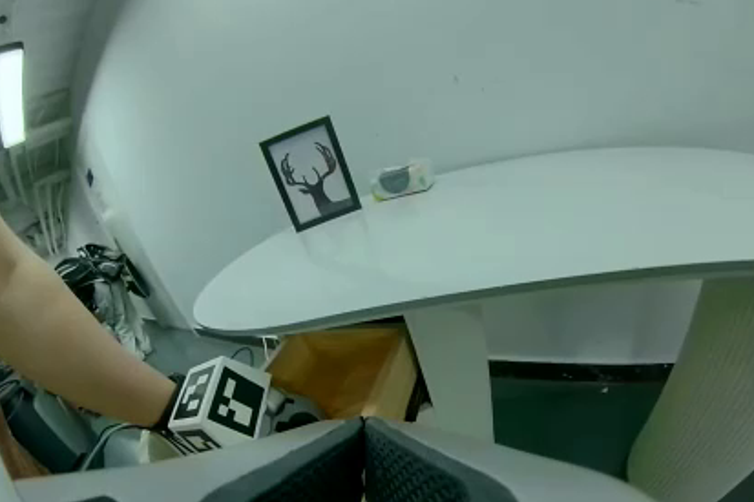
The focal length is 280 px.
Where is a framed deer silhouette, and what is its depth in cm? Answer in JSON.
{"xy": [311, 174], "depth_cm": 54.2}
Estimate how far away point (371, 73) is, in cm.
61.4
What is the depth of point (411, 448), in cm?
8.2
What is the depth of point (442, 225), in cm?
33.6
